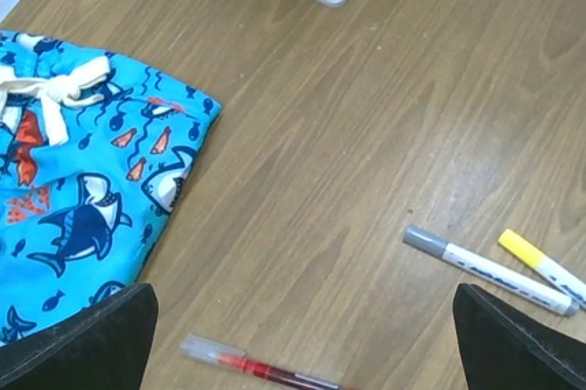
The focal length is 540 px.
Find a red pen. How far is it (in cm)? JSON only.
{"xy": [196, 347], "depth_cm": 37.3}
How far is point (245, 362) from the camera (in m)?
0.365
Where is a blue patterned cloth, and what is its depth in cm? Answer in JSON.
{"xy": [41, 154], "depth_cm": 38.9}
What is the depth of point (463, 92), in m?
0.408
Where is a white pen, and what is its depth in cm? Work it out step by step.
Pixel: (433, 244)
Edges: (405, 231), (576, 310)
Apparent size = sqrt((576 - 405)^2 + (310 - 231)^2) = 188 px
True size ≈ 12.2 cm
Depth = focal length * true size / apparent size = 540 * 12.2 / 188 = 35.0 cm
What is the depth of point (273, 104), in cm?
42.8
